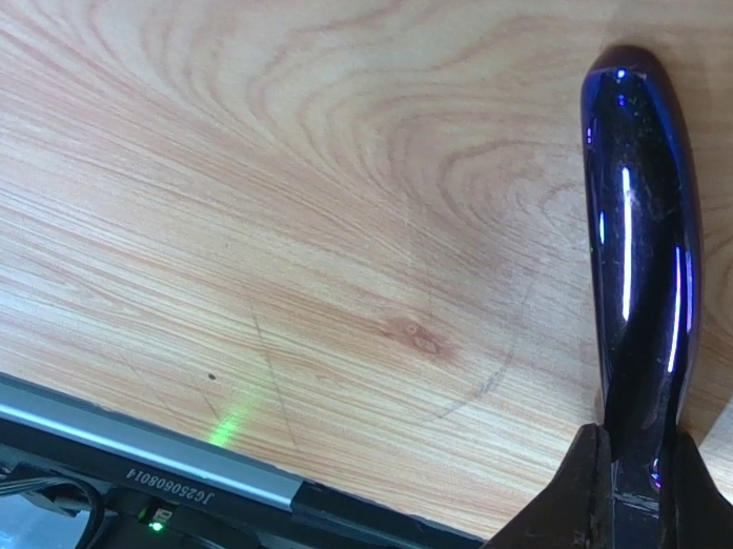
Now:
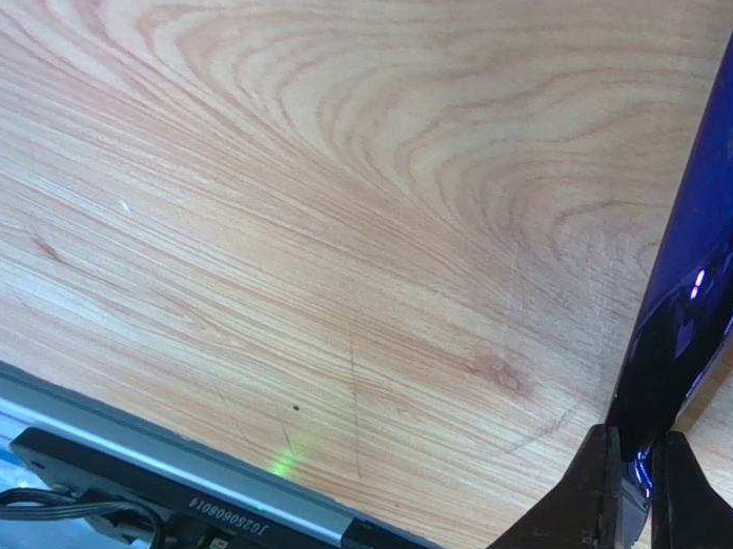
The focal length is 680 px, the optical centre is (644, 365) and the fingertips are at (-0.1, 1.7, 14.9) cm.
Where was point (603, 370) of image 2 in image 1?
[524, 331]
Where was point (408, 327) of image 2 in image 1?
[307, 290]
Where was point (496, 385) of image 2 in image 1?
[414, 349]
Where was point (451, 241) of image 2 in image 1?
[332, 193]
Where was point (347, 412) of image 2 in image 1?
[266, 380]
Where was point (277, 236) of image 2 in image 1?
[139, 192]
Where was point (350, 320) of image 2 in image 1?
[244, 283]
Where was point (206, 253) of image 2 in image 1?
[68, 214]
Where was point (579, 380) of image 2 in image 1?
[501, 341]
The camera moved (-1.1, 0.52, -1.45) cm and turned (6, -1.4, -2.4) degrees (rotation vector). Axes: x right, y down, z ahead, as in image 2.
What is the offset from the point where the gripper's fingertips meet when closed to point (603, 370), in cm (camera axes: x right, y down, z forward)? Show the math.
Match in image 1: (524, 331)
Lens distortion: small
Without the rotation = (524, 331) rotated by (-6, 1.4, 2.4) degrees = (541, 398)
Parallax in x = 541 − 603 = -62 px
Pixels from centre = 541 − 644 = -103 px
Depth = (focal length × move right − pixels from centre × move ahead) / parallax = (680 × (-1.1) − (-103) × (-1.45)) / (-62) = (-748 − 149.35) / (-62) = -897.35 / (-62) = 14.5 cm
Right of the camera = (x − centre x) × depth / focal length = (603 − 644) × 14.5 / 680 = -0.9 cm
Down from the camera = (y − centre y) × depth / focal length = (370 − 365) × 14.5 / 680 = 0.1 cm
Offset = (right, down, depth) − fingertips = (-0.9, 0.1, 14.5) − (-0.1, 1.7, 14.9) = (-0.8, -1.6, -0.4) cm
Between the fingers? maybe
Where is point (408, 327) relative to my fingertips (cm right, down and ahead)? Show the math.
Match in image 1: (307, 290)
Lens distortion: small
Without the rotation = (307, 290) rotated by (-6, 1.4, 2.4) degrees = (332, 349)
Parallax in x = 332 − 408 = -76 px
Pixels from centre = 332 − 644 = -312 px
Depth = (focal length × move right − pixels from centre × move ahead) / parallax = (680 × (-1.1) − (-312) × (-1.45)) / (-76) = (-748 − 452.4) / (-76) = -1200.4 / (-76) = 15.8 cm
Right of the camera = (x − centre x) × depth / focal length = (408 − 644) × 15.8 / 680 = -5.5 cm
Down from the camera = (y − centre y) × depth / focal length = (327 − 365) × 15.8 / 680 = -0.9 cm
Offset = (right, down, depth) − fingertips = (-5.5, -0.9, 15.8) − (-0.1, 1.7, 14.9) = (-5.4, -2.6, 0.9) cm
Between the fingers? no
